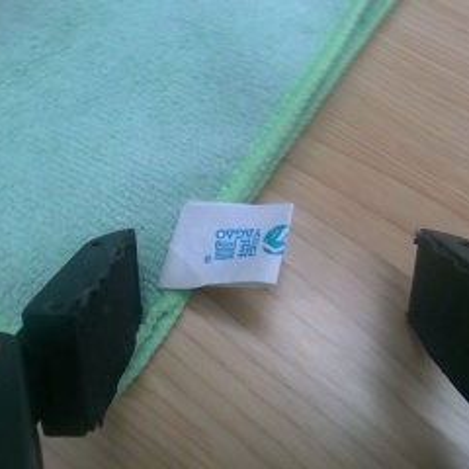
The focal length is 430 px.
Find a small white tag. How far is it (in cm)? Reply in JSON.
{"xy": [227, 249], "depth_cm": 9.2}
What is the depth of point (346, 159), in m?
0.126
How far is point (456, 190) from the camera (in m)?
0.121
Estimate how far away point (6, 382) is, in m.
0.055
